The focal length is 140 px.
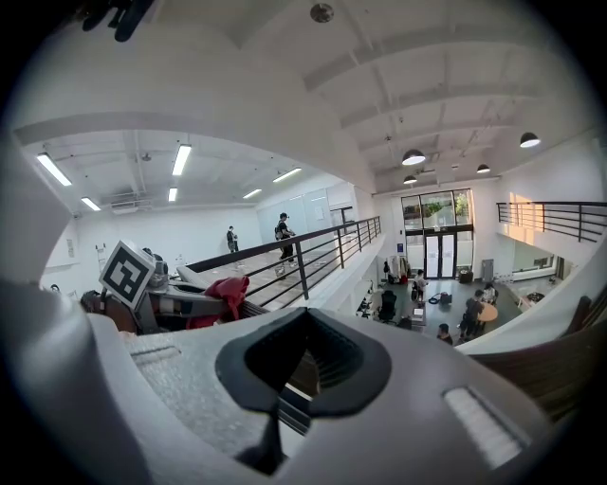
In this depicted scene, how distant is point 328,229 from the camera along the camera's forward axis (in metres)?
2.458

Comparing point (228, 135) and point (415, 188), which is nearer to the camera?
point (228, 135)

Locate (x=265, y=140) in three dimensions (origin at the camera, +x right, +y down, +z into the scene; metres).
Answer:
(-0.521, -1.156, 1.470)

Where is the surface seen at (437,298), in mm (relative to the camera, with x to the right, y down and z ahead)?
(5170, 2457, 4348)

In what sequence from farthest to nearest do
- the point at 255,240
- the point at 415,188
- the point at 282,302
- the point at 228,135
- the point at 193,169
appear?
the point at 255,240 → the point at 415,188 → the point at 193,169 → the point at 282,302 → the point at 228,135

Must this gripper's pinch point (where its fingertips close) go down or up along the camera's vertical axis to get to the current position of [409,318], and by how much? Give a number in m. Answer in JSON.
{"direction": "down", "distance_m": 2.183}

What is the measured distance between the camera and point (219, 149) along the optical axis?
314.7cm

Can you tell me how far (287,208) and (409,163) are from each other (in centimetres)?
456.8

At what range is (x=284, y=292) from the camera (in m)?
1.550

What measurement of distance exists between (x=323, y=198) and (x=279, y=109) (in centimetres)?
360.7

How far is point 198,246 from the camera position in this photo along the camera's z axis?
5246 mm

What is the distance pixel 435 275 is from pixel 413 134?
6.415 meters

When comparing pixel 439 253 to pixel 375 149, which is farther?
pixel 439 253

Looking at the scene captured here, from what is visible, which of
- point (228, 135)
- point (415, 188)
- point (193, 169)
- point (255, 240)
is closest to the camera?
point (228, 135)

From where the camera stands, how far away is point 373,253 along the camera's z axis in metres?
4.107

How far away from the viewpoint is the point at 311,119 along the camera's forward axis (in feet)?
7.019

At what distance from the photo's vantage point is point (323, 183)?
194.68 inches

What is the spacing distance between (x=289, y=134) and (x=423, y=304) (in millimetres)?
5585

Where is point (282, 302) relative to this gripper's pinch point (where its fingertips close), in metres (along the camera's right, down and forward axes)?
(-0.325, 0.748, 1.558)

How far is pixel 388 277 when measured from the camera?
658.1 cm

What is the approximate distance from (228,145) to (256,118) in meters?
2.583

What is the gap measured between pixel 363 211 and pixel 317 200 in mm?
1727

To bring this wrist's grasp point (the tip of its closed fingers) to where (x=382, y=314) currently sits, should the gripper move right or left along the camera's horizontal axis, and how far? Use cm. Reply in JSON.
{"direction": "right", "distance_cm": 239.5}

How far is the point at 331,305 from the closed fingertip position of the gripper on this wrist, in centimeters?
205.6

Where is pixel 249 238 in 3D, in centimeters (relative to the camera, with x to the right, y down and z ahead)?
(-305.2, 1.5, 708.0)

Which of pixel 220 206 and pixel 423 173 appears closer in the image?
pixel 423 173

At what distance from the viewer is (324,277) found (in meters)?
2.492
